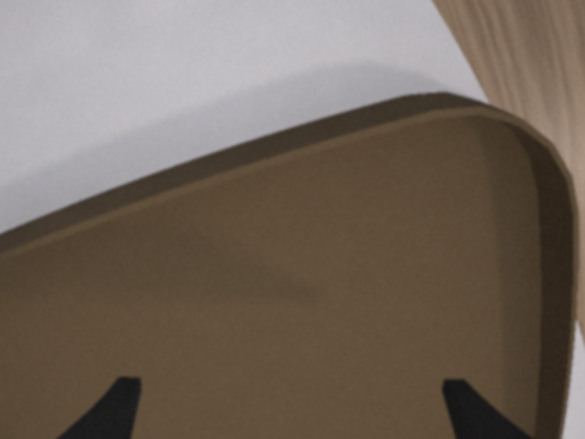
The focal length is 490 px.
additional distance the spot at pixel <18, 316> beyond the spot at pixel <215, 22>:
0.029 m.
further back: the tray at <267, 344> or the spot at pixel <284, 165>:
The tray at <267, 344>.
the spot at pixel <455, 157> observed depth:
0.151 m.
the spot at pixel <91, 291> z-depth:
0.160 m.
distance from camera to the spot at pixel <7, 311>:
0.161 m.
the spot at pixel <510, 22> distance from lens:
0.140 m.
the spot at pixel <91, 291> ↔ the tray at <267, 344> distance:
0.066 m.
